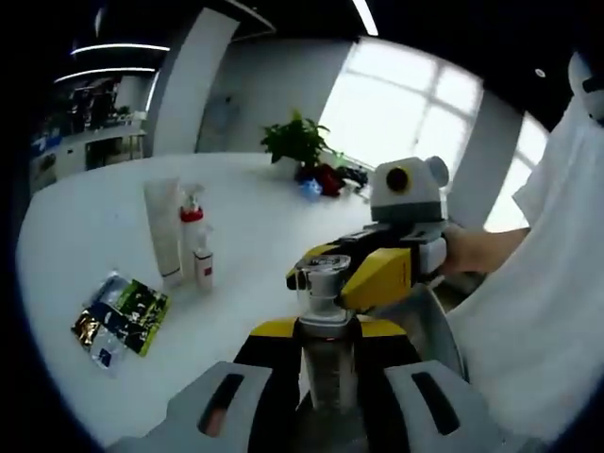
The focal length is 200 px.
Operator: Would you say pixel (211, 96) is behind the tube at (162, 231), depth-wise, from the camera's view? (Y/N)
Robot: Y.
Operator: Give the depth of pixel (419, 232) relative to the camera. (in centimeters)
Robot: Around 14.5cm.
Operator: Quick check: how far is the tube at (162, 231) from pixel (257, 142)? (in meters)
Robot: Around 2.707m.
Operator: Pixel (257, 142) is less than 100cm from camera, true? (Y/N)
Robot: N.
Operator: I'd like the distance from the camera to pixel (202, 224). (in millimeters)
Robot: Around 275mm.
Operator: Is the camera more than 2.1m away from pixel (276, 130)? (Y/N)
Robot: N.
